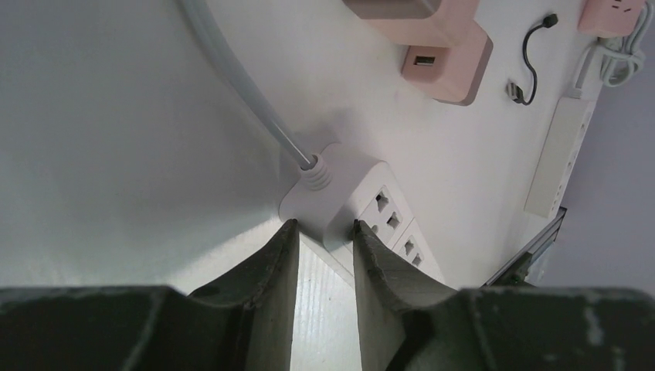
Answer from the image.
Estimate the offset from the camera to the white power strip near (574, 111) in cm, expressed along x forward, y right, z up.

40.2, 30.0, 9.2

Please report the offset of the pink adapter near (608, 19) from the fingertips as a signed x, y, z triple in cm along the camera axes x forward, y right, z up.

19.7, 29.5, 19.3

